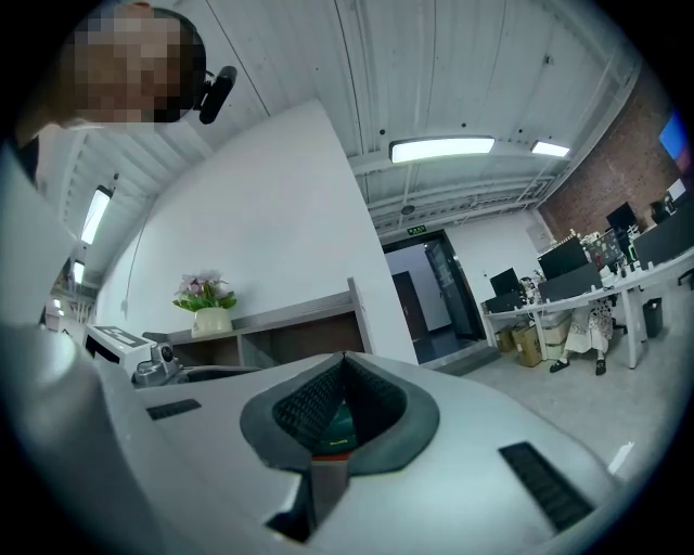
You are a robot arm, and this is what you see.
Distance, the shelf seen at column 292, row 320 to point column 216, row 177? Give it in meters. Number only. 1.115
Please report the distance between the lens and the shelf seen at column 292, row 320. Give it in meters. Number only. 0.290
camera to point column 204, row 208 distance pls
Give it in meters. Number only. 0.686
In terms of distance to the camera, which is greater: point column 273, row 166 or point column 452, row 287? point column 452, row 287
